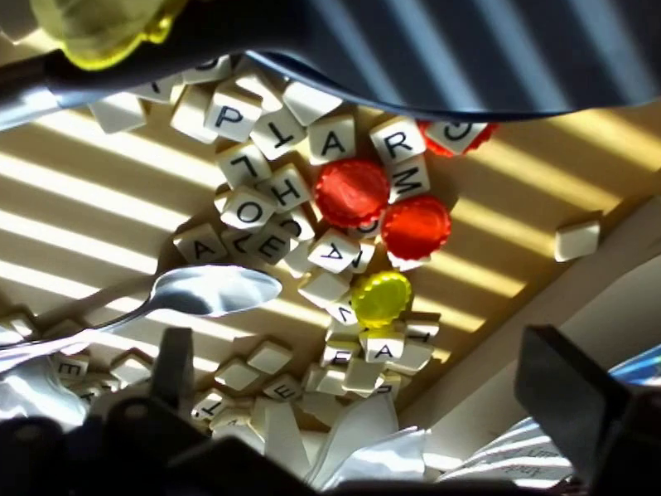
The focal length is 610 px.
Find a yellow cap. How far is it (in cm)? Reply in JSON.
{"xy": [378, 291], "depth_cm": 29.3}
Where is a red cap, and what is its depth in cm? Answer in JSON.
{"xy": [353, 186], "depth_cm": 25.5}
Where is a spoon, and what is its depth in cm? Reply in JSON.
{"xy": [213, 291], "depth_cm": 28.5}
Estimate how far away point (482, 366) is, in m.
0.329
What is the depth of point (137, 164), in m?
0.252
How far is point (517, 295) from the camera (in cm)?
31.5
